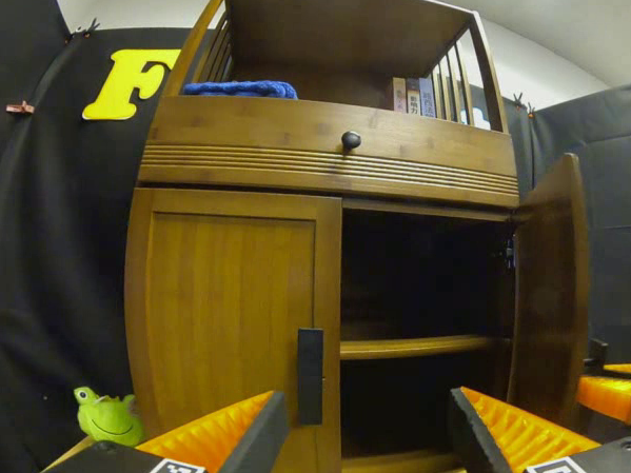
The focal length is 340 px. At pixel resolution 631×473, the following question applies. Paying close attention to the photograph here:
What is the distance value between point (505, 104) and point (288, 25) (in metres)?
1.101

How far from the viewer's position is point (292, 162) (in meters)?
0.433

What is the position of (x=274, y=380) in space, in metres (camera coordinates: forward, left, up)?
(0.393, 0.058, -0.208)

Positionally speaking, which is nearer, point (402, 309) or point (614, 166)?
point (402, 309)

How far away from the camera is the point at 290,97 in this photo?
1.628 feet

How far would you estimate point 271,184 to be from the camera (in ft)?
1.387

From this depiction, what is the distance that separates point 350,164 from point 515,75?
2137 mm

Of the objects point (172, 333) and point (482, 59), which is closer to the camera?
point (172, 333)

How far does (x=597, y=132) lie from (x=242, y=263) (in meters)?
1.431

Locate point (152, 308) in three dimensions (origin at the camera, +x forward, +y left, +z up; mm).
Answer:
(383, 209, -100)

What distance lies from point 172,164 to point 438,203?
0.376m

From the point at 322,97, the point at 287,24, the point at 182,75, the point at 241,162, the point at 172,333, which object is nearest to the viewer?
the point at 172,333

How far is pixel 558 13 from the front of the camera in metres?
1.471

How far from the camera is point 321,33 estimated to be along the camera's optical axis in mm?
734

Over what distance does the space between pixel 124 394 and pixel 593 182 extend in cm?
178.1

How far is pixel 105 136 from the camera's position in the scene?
2.655ft

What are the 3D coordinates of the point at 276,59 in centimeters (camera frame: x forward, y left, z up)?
(85.0, 13.2, 57.7)

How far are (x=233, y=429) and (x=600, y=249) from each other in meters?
1.345

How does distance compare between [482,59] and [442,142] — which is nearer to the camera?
[442,142]

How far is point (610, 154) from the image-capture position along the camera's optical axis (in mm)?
895

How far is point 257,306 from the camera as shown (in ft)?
1.328

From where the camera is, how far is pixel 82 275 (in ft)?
2.450

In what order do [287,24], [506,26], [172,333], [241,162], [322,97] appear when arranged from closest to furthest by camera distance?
1. [172,333]
2. [241,162]
3. [287,24]
4. [322,97]
5. [506,26]
